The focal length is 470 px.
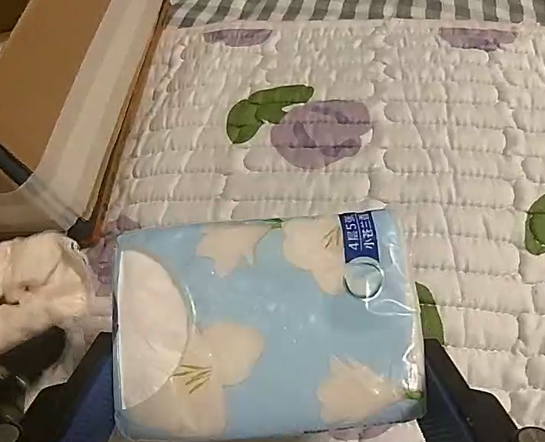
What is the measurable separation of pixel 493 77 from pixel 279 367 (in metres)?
0.190

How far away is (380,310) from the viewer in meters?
0.101

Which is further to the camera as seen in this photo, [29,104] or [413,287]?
[29,104]

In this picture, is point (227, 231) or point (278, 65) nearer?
point (227, 231)

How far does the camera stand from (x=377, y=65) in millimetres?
233

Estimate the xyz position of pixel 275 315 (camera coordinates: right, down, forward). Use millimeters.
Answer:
(1, 21, 102)

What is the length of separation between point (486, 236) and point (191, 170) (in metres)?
0.135

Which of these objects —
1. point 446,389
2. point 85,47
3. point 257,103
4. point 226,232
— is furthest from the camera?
point 257,103

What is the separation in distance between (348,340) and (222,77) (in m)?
0.189

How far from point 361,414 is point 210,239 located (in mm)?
52

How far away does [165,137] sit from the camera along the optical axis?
0.235 m

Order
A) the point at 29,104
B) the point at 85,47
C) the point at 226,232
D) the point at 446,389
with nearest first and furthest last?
the point at 446,389
the point at 226,232
the point at 29,104
the point at 85,47

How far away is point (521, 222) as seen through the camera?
0.570 ft

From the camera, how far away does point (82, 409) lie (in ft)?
0.265

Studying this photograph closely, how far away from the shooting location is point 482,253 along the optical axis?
0.561ft

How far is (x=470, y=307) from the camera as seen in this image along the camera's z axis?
16.3 cm

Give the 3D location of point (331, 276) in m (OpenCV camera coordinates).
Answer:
(0.013, 0.012, 0.105)

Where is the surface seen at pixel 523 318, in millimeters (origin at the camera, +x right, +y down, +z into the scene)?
(94, 37, 158)

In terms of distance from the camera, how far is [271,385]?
96 mm

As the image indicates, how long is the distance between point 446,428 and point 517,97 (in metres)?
0.180

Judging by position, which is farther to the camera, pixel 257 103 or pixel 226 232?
pixel 257 103

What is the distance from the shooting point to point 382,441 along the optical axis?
0.483 feet

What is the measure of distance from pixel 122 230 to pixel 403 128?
0.137 meters
